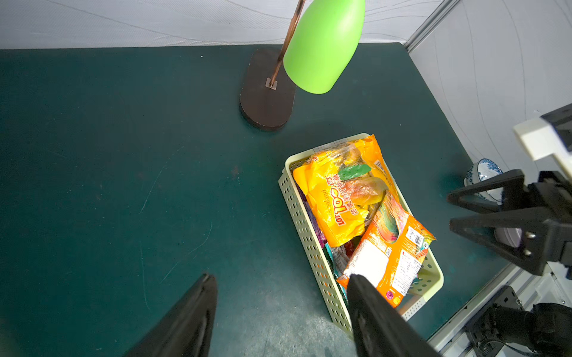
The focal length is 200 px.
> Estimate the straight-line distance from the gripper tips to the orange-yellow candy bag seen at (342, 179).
0.252 m
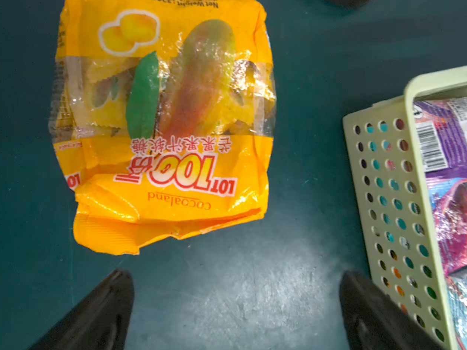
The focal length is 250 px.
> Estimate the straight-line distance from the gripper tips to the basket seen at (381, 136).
0.167 m
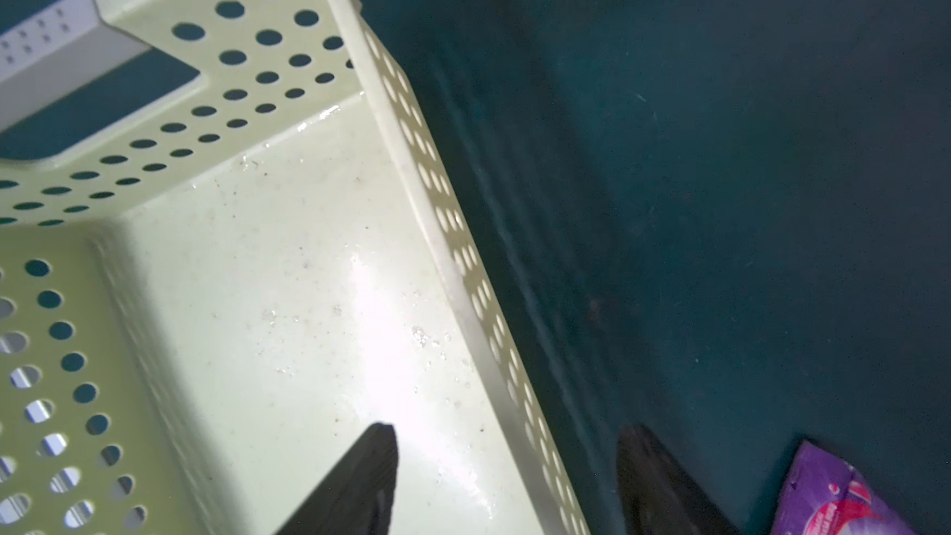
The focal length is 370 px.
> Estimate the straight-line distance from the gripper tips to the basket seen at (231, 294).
0.172 m
